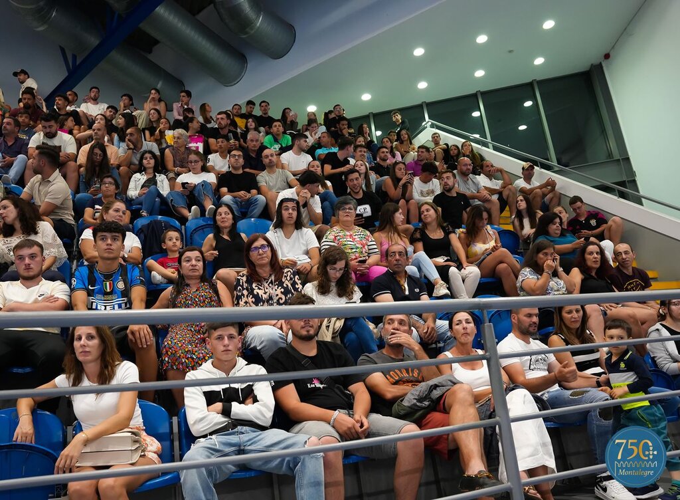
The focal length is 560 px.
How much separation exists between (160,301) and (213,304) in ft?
1.10

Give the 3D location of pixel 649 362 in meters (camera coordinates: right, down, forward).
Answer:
(1.84, 0.67, 3.34)

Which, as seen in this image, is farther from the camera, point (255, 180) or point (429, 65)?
point (429, 65)

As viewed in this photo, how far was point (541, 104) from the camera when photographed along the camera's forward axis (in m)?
9.95

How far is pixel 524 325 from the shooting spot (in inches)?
119

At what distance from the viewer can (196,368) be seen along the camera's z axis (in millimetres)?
2748

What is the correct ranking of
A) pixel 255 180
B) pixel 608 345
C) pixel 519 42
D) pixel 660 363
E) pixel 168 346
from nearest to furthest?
pixel 608 345
pixel 168 346
pixel 660 363
pixel 255 180
pixel 519 42

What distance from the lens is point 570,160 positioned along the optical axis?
9.65 metres

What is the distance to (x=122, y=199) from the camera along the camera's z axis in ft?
16.8

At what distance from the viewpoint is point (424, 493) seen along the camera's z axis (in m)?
2.29

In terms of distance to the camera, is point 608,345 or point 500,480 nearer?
point 608,345

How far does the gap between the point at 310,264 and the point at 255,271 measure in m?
0.62

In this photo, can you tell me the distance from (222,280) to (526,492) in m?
2.30

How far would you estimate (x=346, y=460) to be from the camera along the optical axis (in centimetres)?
217

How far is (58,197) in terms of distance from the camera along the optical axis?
429cm

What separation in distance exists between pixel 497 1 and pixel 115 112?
5367 millimetres

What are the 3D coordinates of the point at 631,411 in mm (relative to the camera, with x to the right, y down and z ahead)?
(1266, 703, 2443)

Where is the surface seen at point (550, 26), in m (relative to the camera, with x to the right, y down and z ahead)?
(3.16, -3.35, 8.41)

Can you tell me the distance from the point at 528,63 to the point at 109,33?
659 cm

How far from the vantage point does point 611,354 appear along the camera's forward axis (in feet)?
9.44

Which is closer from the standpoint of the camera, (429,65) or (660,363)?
(660,363)

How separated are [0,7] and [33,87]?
2118mm

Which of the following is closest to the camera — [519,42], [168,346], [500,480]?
[500,480]
